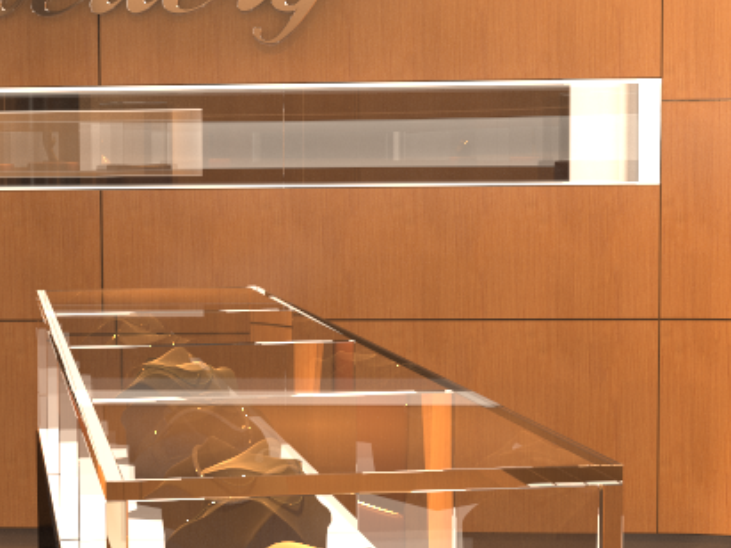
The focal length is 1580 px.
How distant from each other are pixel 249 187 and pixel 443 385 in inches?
146

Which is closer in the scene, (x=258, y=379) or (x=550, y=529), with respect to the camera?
(x=550, y=529)

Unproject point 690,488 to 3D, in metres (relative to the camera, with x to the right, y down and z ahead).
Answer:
(1.23, 0.82, 6.30)

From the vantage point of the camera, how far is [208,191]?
6.12 metres

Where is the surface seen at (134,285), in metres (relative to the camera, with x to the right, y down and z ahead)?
(-0.90, 0.05, 6.13)

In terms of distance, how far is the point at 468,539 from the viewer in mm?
1845

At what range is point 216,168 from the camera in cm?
611

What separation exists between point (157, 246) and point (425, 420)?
13.3 ft

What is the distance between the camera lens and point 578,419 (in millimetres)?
6259

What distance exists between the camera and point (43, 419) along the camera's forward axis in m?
3.78

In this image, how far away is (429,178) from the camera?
6164 millimetres

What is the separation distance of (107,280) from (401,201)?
118cm

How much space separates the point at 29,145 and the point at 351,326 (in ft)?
4.74

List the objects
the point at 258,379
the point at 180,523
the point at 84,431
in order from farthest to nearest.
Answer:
the point at 258,379
the point at 84,431
the point at 180,523

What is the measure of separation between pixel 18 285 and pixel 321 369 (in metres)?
3.68

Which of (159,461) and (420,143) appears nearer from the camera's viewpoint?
(159,461)

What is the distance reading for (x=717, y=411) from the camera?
6.27 m

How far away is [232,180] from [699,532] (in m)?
2.25

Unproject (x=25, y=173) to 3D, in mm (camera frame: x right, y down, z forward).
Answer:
(-1328, -394, 6078)

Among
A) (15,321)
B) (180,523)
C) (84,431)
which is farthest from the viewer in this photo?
(15,321)

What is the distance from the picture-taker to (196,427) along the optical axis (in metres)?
2.09

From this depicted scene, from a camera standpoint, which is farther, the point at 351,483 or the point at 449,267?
the point at 449,267

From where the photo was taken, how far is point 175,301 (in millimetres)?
3852
